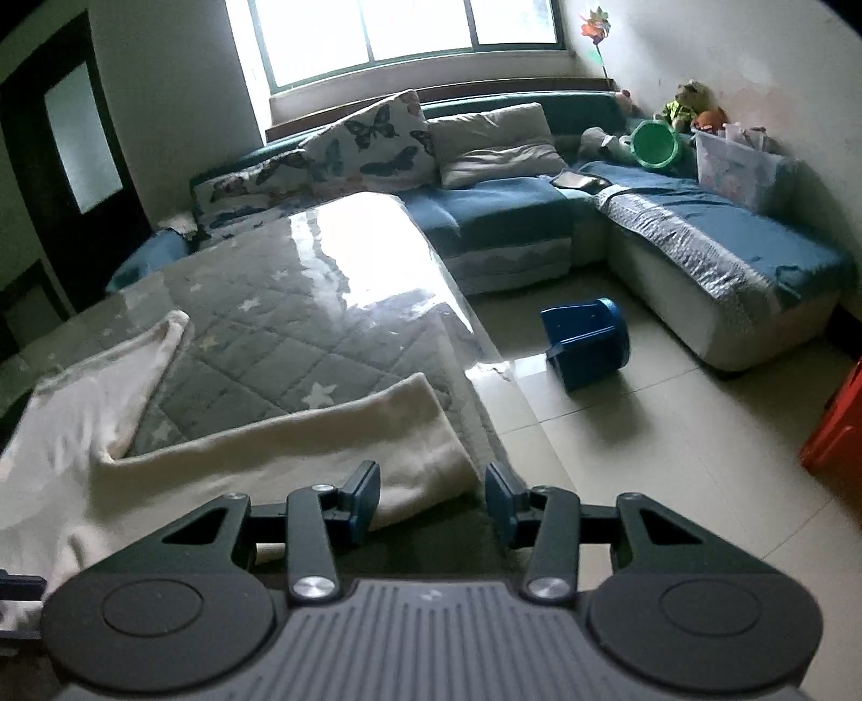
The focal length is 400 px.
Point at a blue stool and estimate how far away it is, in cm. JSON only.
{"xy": [588, 345], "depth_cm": 104.3}
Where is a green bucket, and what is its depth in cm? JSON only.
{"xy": [655, 143], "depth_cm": 141.5}
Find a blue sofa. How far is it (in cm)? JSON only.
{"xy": [512, 216], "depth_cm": 130.7}
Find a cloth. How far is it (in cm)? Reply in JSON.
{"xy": [322, 448], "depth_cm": 19.6}
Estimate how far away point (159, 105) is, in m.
1.35
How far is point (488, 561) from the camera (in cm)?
14.8
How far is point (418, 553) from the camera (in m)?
0.16
